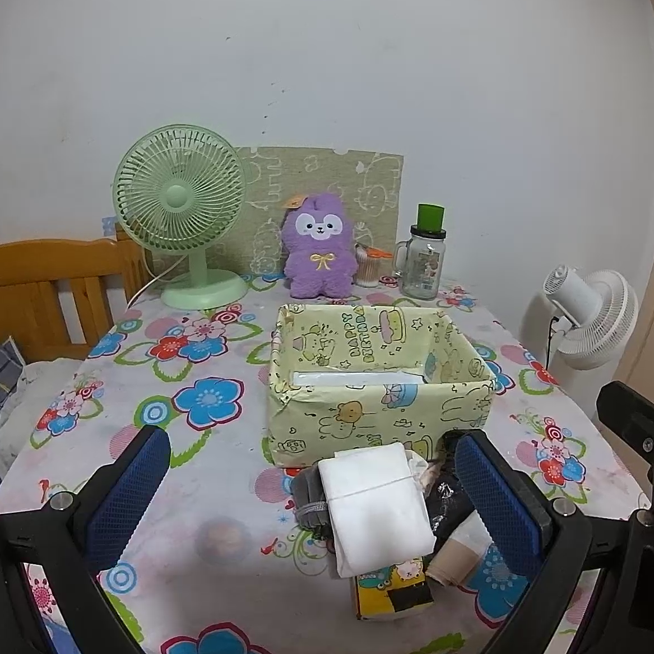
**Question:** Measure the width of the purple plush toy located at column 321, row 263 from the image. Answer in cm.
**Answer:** 13.2 centimetres

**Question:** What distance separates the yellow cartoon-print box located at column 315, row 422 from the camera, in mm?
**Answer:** 270 millimetres

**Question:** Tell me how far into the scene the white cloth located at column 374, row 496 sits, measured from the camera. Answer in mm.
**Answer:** 216 millimetres

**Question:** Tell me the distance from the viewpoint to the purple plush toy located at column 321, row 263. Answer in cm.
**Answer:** 63.9 centimetres

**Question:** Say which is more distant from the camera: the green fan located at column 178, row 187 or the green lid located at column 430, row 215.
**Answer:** the green lid

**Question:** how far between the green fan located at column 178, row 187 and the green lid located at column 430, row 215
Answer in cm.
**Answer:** 45.4 centimetres

